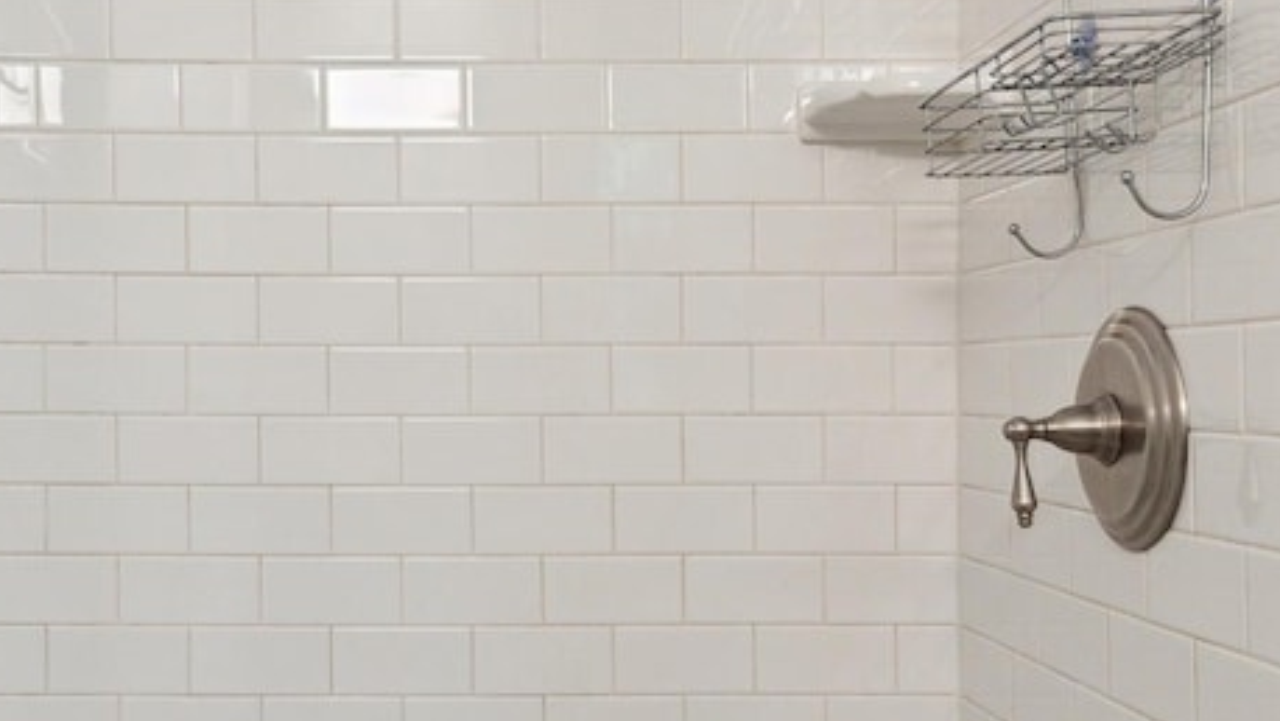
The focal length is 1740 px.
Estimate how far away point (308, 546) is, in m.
1.73
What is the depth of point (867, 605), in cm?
173.7
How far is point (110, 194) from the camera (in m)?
1.71
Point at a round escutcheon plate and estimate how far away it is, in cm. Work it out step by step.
Pixel: (1147, 426)
Endpoints: (1133, 303), (1141, 551)
Size in the image = sqrt((1141 - 1133)**2 + (551 - 303)**2) = 248 px
Physical size ~ 18.3 cm
Distance from the camera = focal length * physical size / size in the image = 1740 * 18.3 / 248 = 128.4 cm
